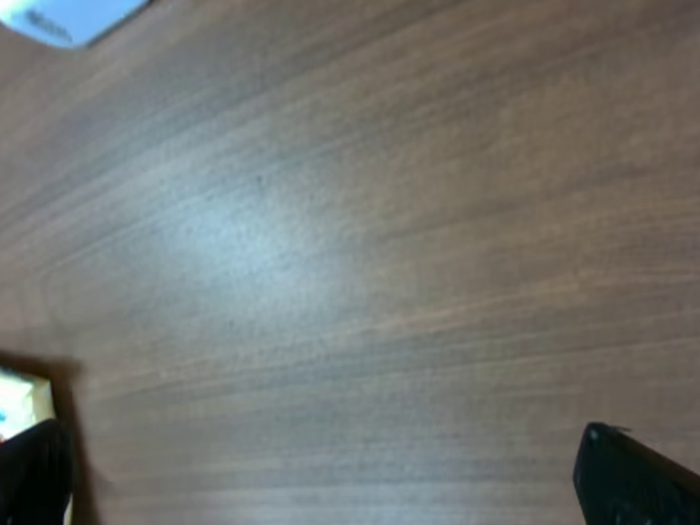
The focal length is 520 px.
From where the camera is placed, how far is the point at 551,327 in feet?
0.83

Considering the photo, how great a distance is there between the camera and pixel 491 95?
0.25 meters

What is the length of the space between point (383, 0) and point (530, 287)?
16.0 centimetres

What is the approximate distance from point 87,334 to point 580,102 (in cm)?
35.5

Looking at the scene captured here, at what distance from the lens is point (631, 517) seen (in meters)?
0.08

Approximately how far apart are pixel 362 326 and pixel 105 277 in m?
0.20

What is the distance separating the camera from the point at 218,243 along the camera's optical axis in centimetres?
32.3

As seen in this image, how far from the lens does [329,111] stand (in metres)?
0.28

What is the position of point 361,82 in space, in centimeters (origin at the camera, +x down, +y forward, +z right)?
(-9.4, 27.2, 0.6)

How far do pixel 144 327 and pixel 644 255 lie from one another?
303 millimetres

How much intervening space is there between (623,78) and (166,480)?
1.220ft

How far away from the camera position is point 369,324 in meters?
0.29

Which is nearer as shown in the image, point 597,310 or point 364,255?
point 597,310

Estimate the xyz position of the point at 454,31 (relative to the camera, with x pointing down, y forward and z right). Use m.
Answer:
(-0.111, 0.251, 0.050)

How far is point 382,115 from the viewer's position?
0.888 ft

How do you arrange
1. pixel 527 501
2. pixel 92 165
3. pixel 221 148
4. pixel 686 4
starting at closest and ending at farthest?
pixel 686 4
pixel 527 501
pixel 221 148
pixel 92 165

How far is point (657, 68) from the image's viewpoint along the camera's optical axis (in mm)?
222

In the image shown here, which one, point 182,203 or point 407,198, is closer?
point 407,198

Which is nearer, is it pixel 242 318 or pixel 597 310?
pixel 597 310

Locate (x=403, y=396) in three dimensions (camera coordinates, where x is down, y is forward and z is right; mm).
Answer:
(73, 288, 29)

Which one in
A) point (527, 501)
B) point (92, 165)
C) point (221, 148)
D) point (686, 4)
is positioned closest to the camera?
point (686, 4)

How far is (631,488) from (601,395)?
0.609ft

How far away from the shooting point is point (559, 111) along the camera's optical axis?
23.9 centimetres
